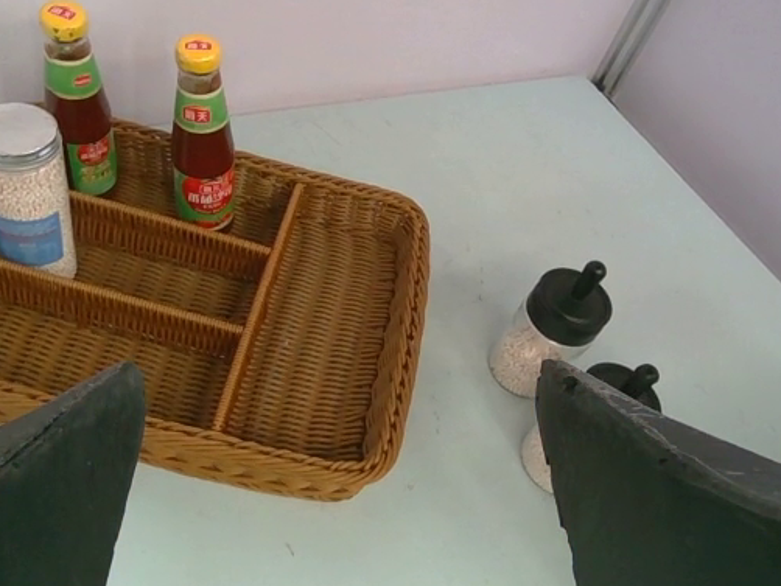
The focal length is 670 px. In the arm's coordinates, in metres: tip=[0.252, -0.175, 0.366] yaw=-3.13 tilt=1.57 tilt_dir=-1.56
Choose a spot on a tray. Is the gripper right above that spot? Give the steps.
Tray: at (391, 327)
Going straight down, the gripper lands: below the picture
Offset right in the picture ~ 0.102 m
Offset up in the picture ~ 0.262 m
Picture right, in the arm's axes = (cos(yaw), sin(yaw)) = (cos(-3.13), sin(-3.13)) = (-1.000, -0.012)
Picture up, in the arm's axes = (-sin(yaw), cos(yaw)) = (0.012, -1.000)
Move = offset right * picture right + offset up * picture up = 0.102 * (-1.000, -0.012) + 0.262 * (0.012, -1.000) = (-0.099, -0.263) m
Goal = tip + move = (0.252, -0.175) + (-0.099, -0.263) = (0.153, -0.438) m
Length of the move = sqrt((-0.099)**2 + (-0.263)**2) = 0.281 m
Lined up (within 0.02 m)? 0.281 >= 0.02, so no
